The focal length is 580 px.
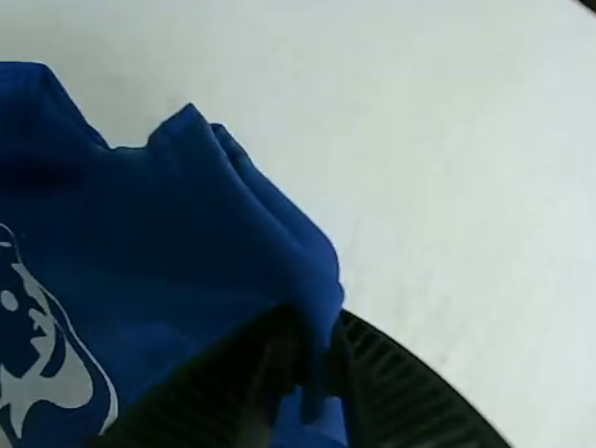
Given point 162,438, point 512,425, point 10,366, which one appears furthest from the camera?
point 512,425

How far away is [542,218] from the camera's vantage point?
0.361 m

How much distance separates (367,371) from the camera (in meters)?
0.111

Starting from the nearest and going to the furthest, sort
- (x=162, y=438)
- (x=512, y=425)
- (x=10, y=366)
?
(x=162, y=438) < (x=10, y=366) < (x=512, y=425)

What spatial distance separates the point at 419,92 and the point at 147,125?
171 mm

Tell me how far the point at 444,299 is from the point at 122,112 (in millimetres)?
221

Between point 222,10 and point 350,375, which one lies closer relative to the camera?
point 350,375

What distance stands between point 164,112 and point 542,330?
26.4 centimetres

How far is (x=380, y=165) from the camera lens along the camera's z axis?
1.183 feet

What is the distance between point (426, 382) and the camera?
0.104 metres

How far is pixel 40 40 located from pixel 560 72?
331 millimetres

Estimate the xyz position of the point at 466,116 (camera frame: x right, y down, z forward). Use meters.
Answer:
(0.110, -0.070, 0.374)

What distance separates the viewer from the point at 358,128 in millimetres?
365

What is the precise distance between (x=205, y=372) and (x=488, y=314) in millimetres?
270

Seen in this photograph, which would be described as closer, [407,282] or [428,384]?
[428,384]

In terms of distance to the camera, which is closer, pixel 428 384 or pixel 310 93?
pixel 428 384

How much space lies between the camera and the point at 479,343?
1.115 ft

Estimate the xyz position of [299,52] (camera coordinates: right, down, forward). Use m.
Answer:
(0.001, -0.109, 0.374)

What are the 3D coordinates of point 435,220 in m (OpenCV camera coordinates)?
(0.086, -0.002, 0.355)

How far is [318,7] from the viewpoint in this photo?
38.2cm

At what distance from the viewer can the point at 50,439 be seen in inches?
10.61

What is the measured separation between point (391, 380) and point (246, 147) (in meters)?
0.265

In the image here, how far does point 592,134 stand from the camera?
379 millimetres
